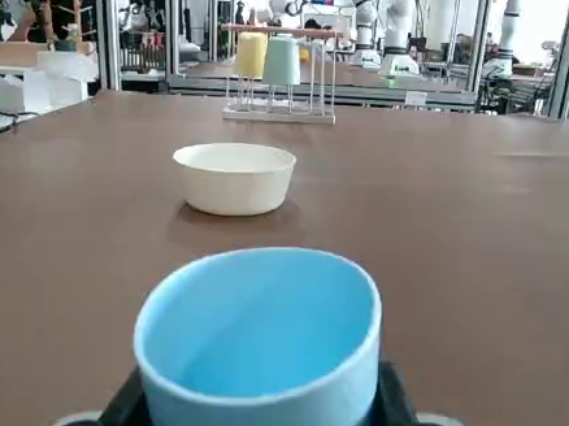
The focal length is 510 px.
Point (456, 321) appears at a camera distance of 307mm.
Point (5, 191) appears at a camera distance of 508mm.
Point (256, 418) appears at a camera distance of 109mm.
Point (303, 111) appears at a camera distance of 1103mm.
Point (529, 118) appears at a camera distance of 1285mm.
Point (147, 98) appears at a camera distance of 1263mm.
